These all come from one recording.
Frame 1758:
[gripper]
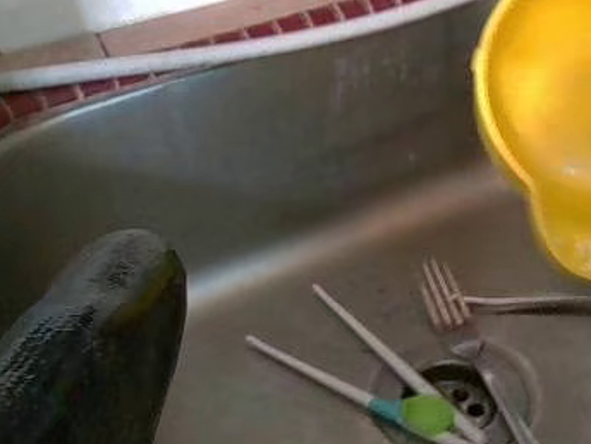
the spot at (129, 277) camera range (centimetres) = 8.6
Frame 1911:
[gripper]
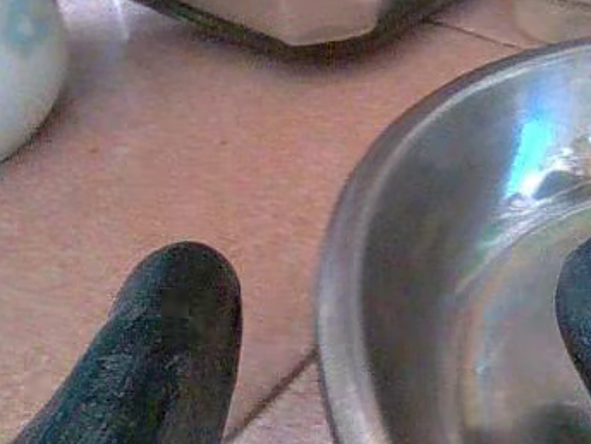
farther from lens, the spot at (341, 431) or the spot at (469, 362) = spot at (469, 362)
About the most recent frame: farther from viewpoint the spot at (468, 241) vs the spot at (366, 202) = spot at (468, 241)
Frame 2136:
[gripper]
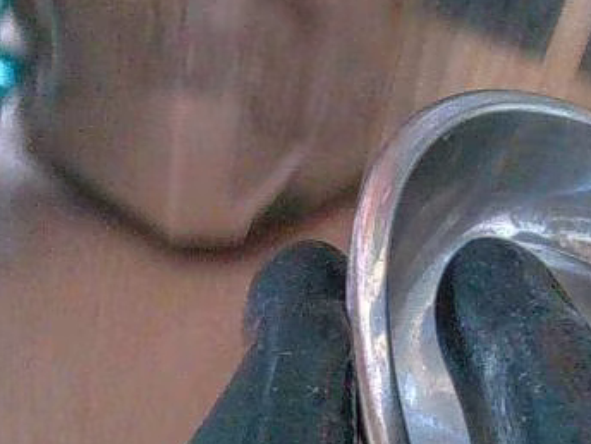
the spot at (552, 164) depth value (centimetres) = 16.5
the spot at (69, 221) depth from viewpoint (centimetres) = 25.0
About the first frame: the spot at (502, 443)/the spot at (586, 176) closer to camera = spot at (586, 176)
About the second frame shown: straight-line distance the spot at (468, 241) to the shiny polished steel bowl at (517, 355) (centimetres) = 2.6
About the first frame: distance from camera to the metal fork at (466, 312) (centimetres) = 40.4
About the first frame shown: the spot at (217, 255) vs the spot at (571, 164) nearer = spot at (571, 164)
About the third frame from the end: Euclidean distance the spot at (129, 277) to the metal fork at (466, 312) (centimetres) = 34.3
